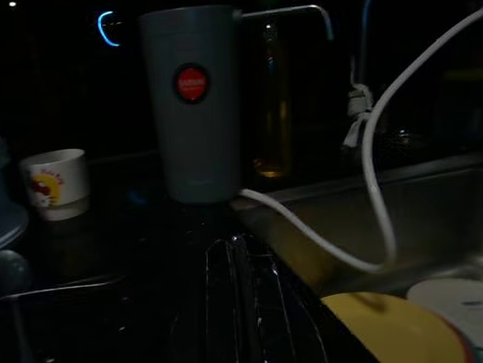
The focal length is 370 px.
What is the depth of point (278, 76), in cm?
52.4
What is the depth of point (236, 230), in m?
0.43
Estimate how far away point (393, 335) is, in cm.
49.2
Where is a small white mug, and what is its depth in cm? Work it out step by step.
Position in the image: (55, 175)
Opposite edges: (28, 190), (87, 180)
Apparent size = sqrt((87 - 28)**2 + (190 - 180)**2) = 60 px
Actual size ~ 7.4 cm
Depth = focal length * actual size / apparent size = 370 * 7.4 / 60 = 45.6 cm
